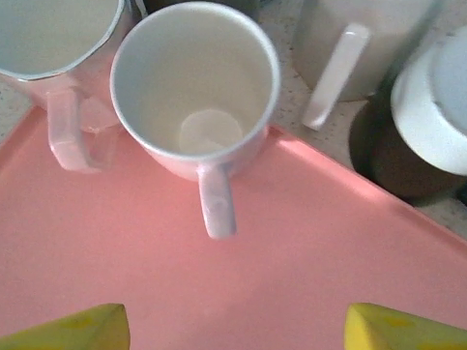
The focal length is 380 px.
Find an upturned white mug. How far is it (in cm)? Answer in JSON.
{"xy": [364, 15], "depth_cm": 20.3}
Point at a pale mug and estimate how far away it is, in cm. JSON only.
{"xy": [196, 92], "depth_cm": 24.6}
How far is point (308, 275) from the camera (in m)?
0.256
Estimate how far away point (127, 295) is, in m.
0.258
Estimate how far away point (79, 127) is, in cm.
18.4
